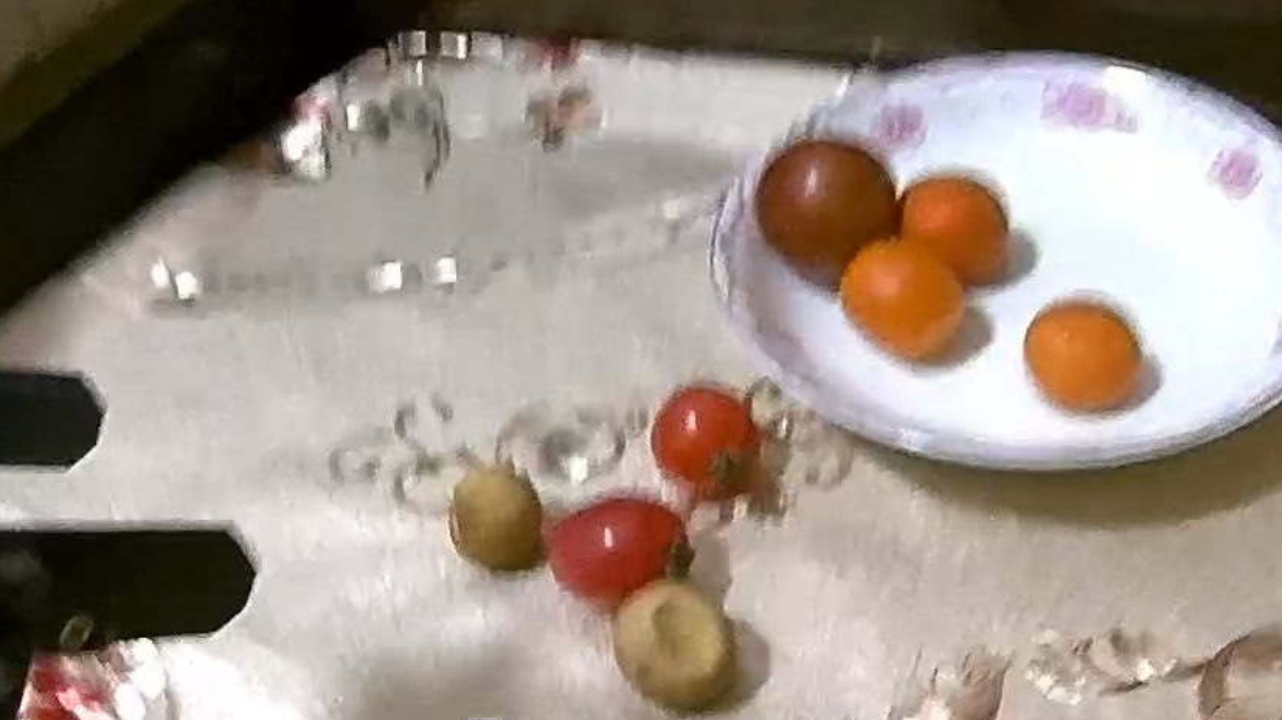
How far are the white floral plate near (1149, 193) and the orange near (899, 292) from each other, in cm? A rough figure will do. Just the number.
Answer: 10
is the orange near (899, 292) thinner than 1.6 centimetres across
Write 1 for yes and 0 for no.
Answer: 0
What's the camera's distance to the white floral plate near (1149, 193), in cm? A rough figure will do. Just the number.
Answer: 33
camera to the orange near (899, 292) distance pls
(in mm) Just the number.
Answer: 300
